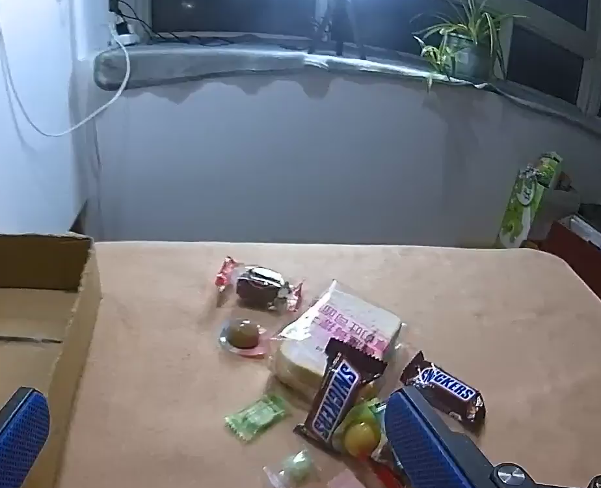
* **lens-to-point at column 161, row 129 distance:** 77 cm.
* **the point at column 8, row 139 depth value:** 42 cm.
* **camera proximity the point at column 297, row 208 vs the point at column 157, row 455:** The point at column 157, row 455.
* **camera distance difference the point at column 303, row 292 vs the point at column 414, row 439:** 32 cm.
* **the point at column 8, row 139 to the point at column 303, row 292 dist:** 44 cm.
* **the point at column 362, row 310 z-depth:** 35 cm.
